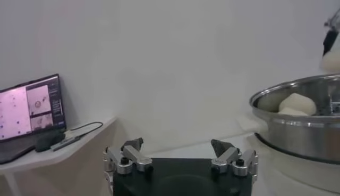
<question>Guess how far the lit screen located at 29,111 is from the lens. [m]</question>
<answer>Roughly 0.810 m</answer>
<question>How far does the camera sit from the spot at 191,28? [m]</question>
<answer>Roughly 0.687 m</answer>
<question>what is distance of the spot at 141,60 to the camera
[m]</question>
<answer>Roughly 0.738 m</answer>
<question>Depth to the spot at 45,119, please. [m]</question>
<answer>Roughly 0.792 m</answer>
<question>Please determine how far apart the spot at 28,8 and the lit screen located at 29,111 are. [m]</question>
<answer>Roughly 0.465 m</answer>
